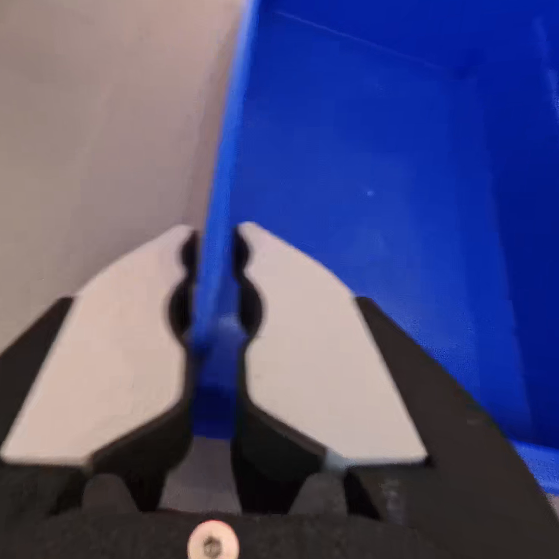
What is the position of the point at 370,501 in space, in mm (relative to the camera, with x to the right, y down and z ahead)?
(11, 31, 62)

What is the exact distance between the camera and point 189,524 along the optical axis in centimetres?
5.1

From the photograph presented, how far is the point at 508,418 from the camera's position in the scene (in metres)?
0.237

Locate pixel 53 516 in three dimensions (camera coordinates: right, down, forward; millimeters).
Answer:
(-29, 29, 49)

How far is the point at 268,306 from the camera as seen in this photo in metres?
0.093

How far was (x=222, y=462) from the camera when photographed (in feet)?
0.573

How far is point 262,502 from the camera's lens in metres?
0.173

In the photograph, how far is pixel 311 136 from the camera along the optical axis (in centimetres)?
26.0

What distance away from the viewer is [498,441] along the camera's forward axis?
0.072m

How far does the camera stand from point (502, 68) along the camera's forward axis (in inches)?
12.09

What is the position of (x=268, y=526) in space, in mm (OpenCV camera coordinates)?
(-2, 30, 53)

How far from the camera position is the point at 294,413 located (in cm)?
7.1
